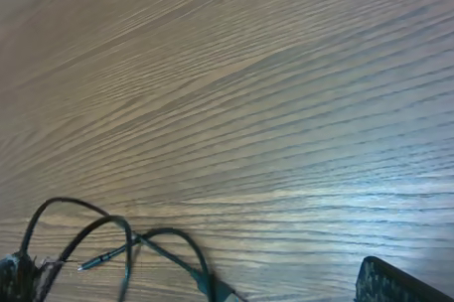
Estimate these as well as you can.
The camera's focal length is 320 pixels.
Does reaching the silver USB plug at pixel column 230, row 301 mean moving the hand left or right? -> right
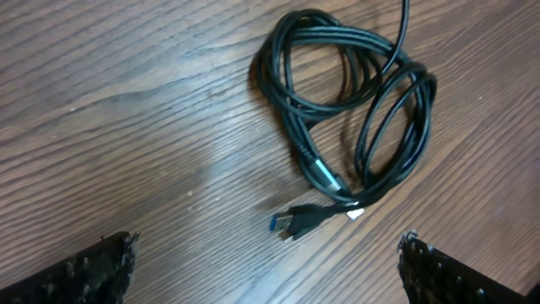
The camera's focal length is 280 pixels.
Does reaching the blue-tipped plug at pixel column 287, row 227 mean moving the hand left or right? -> right
